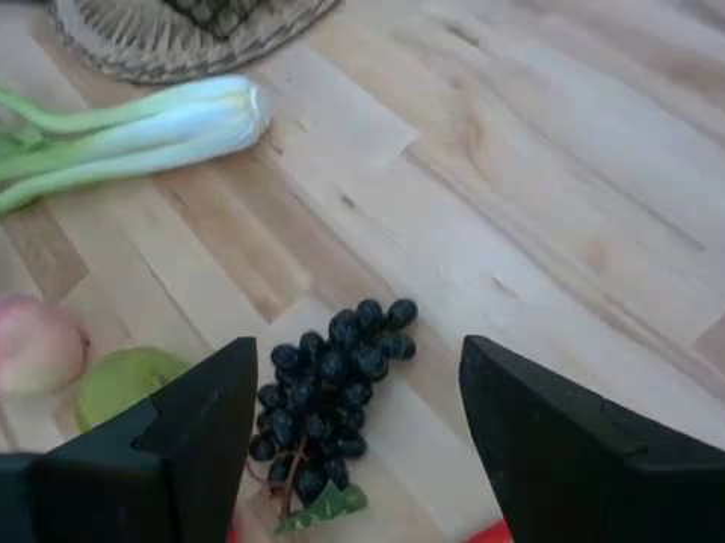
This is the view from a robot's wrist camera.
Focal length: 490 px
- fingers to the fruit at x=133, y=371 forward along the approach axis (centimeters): 16.8
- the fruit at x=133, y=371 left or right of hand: left
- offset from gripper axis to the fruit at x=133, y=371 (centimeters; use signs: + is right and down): -12.6, 10.9
